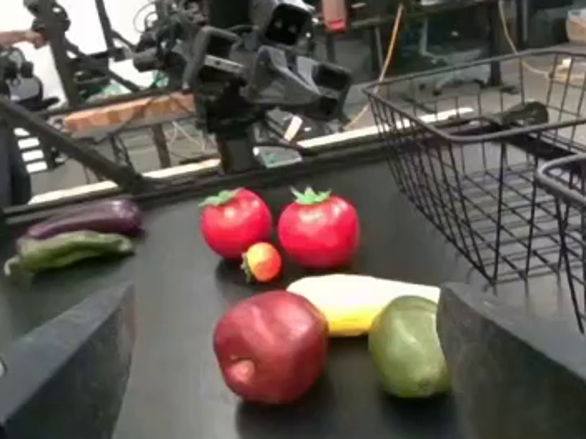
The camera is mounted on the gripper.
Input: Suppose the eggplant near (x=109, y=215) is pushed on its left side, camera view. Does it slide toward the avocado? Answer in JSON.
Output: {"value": "yes"}
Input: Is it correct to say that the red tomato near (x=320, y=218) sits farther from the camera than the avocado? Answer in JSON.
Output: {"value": "yes"}
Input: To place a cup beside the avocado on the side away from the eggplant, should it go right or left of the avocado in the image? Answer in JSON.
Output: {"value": "right"}
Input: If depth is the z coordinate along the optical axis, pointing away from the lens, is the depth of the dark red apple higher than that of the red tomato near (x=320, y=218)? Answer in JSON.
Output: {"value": "no"}
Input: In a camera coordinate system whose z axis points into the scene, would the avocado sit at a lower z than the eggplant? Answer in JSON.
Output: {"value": "yes"}
